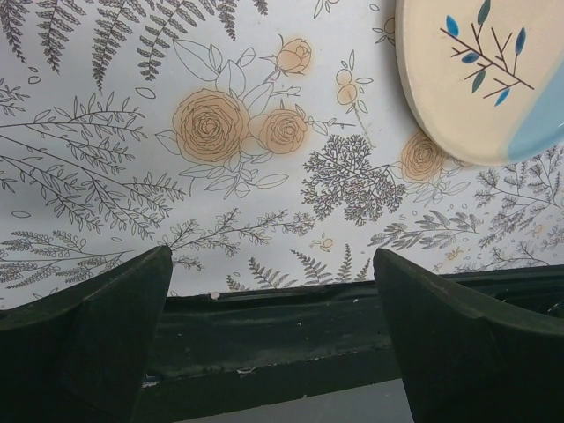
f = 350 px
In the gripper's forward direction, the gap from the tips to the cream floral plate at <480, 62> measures 12.0 cm.
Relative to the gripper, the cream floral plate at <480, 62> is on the right.
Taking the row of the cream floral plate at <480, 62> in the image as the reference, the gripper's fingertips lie below it.
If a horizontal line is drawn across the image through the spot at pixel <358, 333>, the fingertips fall above it.
